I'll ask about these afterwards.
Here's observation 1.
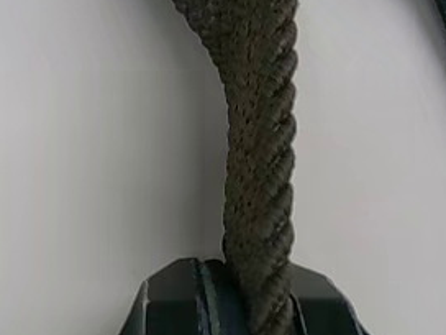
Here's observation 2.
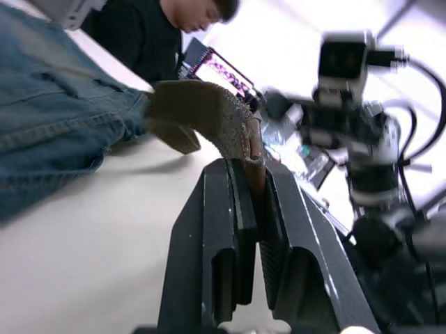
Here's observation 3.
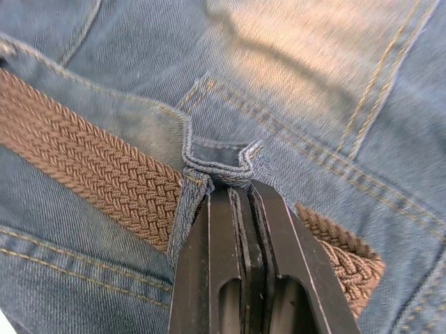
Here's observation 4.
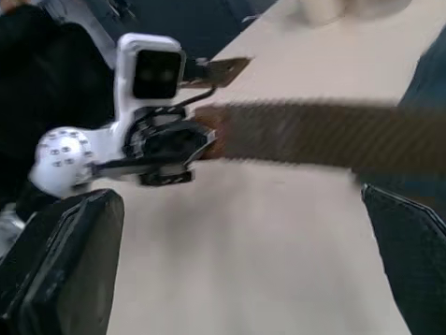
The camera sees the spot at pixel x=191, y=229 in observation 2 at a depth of sixty-three millimetres.
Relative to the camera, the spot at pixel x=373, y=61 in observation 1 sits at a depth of one hundred seventeen millimetres.
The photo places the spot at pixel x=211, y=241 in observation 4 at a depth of three hundred fifty-three millimetres.
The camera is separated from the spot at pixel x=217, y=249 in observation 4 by three hundred forty-two millimetres.
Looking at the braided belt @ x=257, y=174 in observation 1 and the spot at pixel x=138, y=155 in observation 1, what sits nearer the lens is the braided belt @ x=257, y=174 in observation 1.
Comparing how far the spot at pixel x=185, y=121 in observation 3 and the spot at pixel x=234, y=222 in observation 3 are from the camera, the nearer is the spot at pixel x=234, y=222 in observation 3.
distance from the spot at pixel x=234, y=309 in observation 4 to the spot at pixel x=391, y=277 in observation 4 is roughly two hundred eighteen millimetres
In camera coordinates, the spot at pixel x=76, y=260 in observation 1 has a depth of ninety-five millimetres.
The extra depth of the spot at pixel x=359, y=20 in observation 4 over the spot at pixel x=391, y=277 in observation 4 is four hundred nineteen millimetres.
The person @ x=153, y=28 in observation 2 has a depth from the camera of nine hundred four millimetres.
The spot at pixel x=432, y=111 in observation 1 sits one hundred fifteen millimetres from the camera.
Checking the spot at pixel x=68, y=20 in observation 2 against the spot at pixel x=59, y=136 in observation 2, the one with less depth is the spot at pixel x=59, y=136 in observation 2.
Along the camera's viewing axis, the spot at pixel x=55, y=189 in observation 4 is three hundred fifty-one millimetres out.
